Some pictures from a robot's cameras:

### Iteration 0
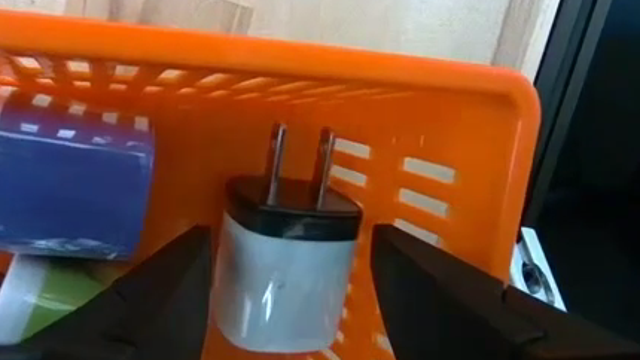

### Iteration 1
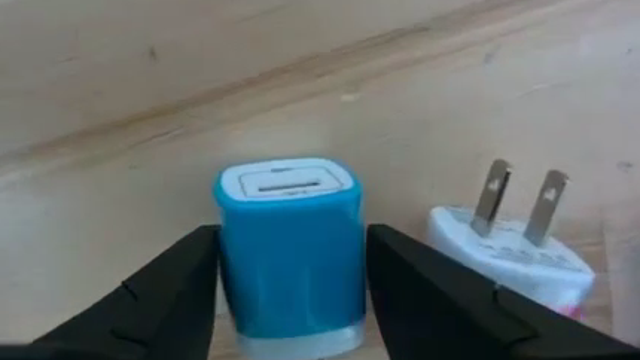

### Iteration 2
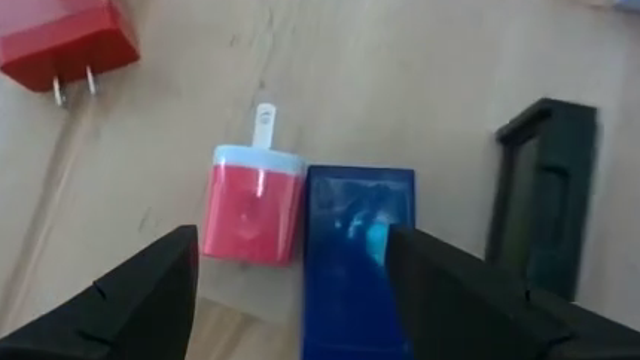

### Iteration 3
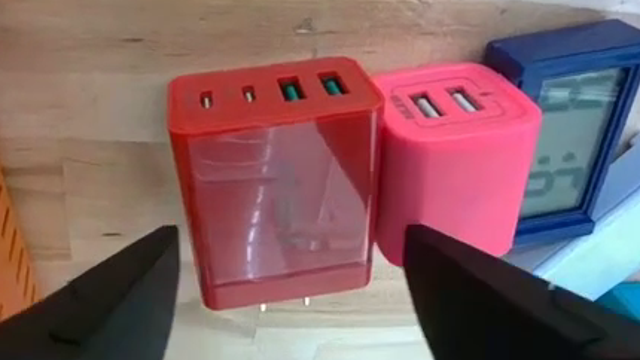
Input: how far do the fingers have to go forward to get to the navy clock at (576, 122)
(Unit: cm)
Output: 2.0
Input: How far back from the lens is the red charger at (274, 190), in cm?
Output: 10.5
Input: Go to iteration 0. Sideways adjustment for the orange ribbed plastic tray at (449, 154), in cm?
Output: right 2.6
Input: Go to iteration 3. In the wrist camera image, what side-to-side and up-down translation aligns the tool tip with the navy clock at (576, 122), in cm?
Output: right 7.2 / up 2.2
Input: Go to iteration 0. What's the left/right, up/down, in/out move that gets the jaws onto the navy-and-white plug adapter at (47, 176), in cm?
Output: left 4.3 / up 2.6 / back 2.4
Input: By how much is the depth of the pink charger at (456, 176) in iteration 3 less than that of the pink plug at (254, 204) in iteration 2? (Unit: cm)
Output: 3.9
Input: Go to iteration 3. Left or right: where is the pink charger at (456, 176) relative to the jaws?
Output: right
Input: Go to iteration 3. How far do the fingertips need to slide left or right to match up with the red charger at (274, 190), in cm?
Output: left 0.5
